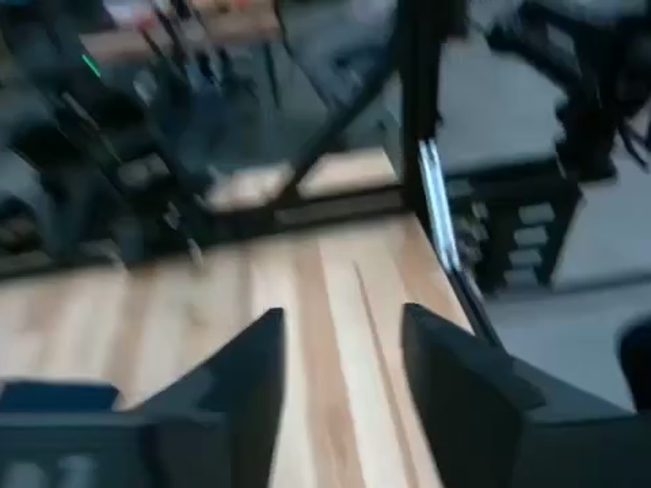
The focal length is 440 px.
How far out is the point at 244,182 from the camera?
0.67m

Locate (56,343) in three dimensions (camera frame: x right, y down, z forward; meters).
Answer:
(-0.313, 0.116, 0.487)

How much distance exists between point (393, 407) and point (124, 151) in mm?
331

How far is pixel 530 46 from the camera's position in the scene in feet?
1.65

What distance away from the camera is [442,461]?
84 millimetres

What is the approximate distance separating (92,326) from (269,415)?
0.50m

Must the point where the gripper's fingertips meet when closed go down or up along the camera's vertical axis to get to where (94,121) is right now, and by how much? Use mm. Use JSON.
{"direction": "up", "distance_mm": 126}

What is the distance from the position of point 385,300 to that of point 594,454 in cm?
45.4

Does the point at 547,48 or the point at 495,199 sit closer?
the point at 547,48

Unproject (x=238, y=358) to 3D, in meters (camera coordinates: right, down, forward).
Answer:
(-0.015, 0.020, 0.076)

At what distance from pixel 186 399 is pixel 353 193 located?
0.58 meters

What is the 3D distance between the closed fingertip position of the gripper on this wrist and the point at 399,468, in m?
0.30

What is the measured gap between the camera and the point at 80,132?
0.36 metres

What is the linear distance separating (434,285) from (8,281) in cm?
56.8

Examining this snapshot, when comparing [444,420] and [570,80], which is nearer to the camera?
[444,420]

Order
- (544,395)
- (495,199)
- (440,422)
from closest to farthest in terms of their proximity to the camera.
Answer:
(544,395) < (440,422) < (495,199)

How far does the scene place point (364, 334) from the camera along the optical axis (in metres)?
0.46

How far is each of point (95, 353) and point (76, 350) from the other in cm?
2.5

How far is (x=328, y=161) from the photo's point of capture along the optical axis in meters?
0.70

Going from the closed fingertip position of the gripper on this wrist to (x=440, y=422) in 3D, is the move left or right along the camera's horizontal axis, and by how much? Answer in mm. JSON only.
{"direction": "right", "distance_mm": 18}

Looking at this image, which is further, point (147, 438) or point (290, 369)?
point (290, 369)

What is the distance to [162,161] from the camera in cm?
39.1

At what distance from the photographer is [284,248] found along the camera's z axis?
0.58 meters

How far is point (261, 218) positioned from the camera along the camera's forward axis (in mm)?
615

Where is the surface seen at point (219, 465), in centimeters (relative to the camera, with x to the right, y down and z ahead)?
(-1.3, 2.7, 5.3)

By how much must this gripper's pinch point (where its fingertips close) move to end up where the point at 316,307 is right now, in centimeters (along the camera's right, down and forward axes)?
(-1.5, 5.1, 38.9)

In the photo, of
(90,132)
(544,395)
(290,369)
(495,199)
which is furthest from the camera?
(495,199)
